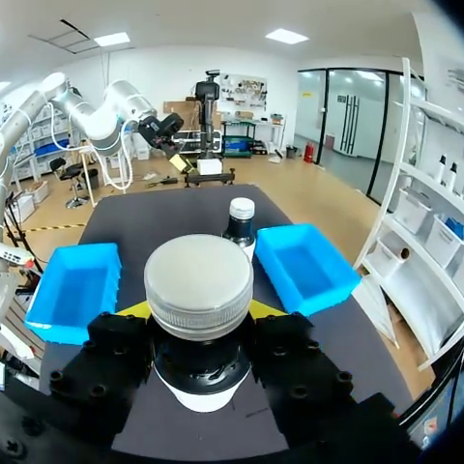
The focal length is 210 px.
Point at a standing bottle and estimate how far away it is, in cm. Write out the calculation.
Position in the image: (240, 220)
Opposite edges: (226, 229), (253, 229)
Span in pixels = 253 - 226 = 27 px
Real span ~ 4.6 cm
Depth = focal length * real span / span in pixels = 210 * 4.6 / 27 = 35.8 cm
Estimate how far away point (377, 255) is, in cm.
119.1
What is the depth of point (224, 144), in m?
3.980
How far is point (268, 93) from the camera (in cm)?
394.2
